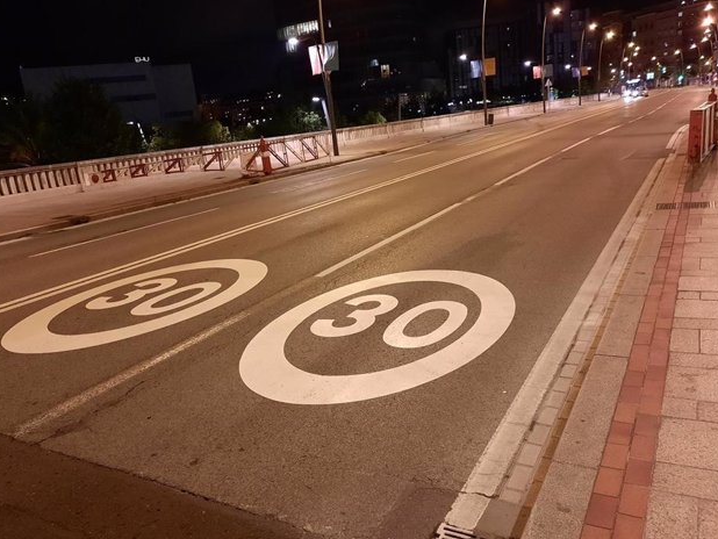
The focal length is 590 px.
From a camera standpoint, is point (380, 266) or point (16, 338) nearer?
point (16, 338)

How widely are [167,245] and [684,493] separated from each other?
364 inches

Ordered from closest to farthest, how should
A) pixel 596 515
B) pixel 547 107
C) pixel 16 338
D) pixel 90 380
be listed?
pixel 596 515, pixel 90 380, pixel 16 338, pixel 547 107

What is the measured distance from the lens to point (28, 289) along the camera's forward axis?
8.36m

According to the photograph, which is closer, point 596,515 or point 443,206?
point 596,515

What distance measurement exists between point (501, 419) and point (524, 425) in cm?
18

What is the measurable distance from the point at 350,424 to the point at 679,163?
14.4 m

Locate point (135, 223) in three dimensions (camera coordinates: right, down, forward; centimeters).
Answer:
(-530, -109, 1399)

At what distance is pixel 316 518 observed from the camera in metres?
3.27

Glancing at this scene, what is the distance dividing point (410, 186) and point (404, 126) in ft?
102

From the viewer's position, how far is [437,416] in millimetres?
4204

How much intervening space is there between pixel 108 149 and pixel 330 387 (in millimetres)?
34951

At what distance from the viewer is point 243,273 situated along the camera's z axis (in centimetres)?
812

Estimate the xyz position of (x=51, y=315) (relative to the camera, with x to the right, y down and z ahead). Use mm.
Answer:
(-3638, 543, 7018)

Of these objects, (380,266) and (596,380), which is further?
(380,266)

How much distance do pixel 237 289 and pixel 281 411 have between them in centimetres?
318

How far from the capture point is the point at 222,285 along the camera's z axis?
7610 mm

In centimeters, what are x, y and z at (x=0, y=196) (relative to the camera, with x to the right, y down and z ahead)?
(-1265, -257, 2091)

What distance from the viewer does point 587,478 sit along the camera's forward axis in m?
3.30

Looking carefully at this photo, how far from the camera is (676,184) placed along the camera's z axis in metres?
12.2

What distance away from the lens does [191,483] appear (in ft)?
11.9

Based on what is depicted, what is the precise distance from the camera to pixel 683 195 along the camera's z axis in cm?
1084

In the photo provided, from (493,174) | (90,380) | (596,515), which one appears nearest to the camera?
(596,515)
